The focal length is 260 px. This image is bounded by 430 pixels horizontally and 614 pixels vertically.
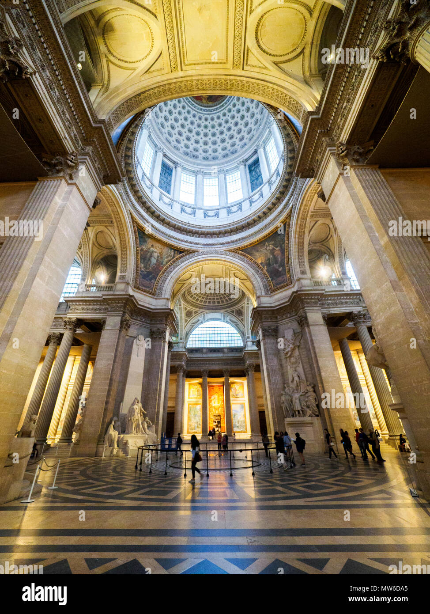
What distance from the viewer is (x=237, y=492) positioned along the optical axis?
5.09m

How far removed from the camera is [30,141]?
6508 mm

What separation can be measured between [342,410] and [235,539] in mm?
11945

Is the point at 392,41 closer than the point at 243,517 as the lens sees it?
No

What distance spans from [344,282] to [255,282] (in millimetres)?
5992

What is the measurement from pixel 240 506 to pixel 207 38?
12.5 metres

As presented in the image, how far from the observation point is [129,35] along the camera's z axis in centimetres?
816

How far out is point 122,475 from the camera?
701cm

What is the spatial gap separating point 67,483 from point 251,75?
13.3 meters

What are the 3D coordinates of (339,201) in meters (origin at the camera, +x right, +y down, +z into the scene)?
(3.37, -2.87, 6.95)

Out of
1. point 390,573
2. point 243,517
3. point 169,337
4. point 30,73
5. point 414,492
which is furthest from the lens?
point 169,337

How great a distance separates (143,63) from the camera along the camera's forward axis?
854 cm

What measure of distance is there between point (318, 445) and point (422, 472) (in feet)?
30.6

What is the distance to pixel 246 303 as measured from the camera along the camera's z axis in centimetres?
3003

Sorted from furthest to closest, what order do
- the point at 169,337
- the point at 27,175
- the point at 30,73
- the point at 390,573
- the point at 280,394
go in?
1. the point at 169,337
2. the point at 280,394
3. the point at 27,175
4. the point at 30,73
5. the point at 390,573

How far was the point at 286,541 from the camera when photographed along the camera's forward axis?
9.11 ft

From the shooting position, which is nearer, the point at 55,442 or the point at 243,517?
the point at 243,517

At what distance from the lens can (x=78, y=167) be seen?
22.9 ft

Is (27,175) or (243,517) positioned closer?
(243,517)

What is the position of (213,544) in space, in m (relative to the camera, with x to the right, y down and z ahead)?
(-0.01, 2.56, 2.76)

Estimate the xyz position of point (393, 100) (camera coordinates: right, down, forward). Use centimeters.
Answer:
(411, -475, 590)

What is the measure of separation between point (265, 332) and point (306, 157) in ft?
37.2

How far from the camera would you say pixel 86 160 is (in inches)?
284
